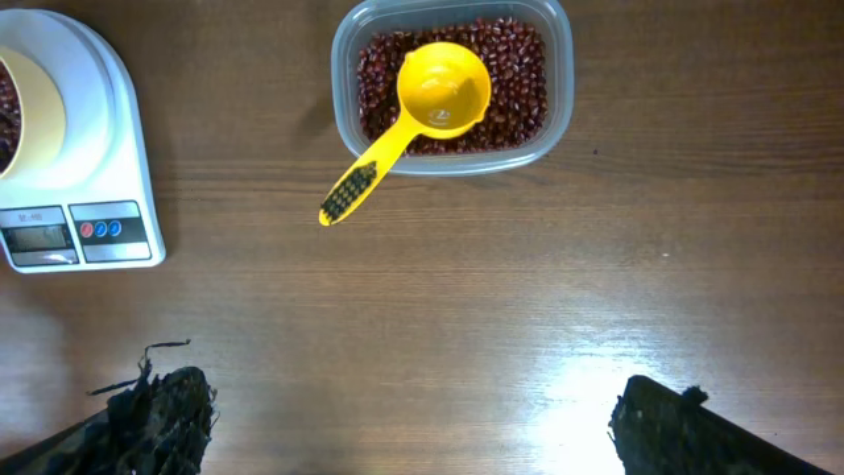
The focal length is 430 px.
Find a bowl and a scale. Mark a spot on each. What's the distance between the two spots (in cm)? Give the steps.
Bowl: at (42, 106), depth ≈ 32.2 cm
Scale: at (77, 209), depth ≈ 38.1 cm
Difference in the image plane ≈ 7.7 cm
Depth difference = 38.1 − 32.2 = 5.9 cm
Total distance = √(difference in the image plane² + depth difference²) = √(7.7² + 5.9²) = 9.7 cm
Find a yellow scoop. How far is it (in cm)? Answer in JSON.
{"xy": [443, 74], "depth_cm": 30.3}
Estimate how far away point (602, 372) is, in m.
0.383
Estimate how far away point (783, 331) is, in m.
0.362
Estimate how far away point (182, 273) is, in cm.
40.5
